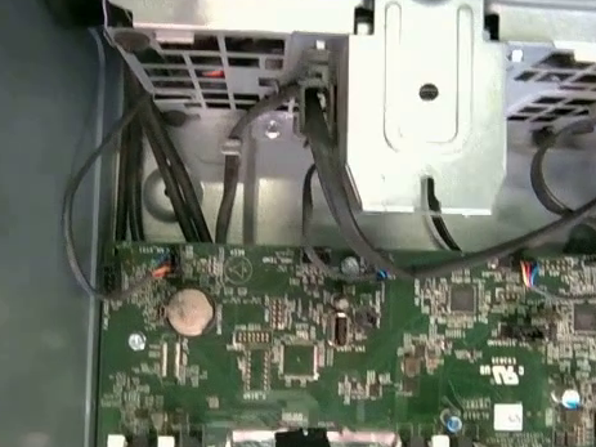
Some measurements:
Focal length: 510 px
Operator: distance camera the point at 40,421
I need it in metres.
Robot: 0.162 m.
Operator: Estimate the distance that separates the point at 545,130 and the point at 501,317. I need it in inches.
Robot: Just about 3.8 in.
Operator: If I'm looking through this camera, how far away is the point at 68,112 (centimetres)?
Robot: I'd say 18.3 cm.
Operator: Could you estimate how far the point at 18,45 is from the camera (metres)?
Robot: I'd say 0.138 m.
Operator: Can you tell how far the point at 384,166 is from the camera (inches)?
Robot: About 6.0 in from the camera.
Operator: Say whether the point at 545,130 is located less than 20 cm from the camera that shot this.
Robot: no
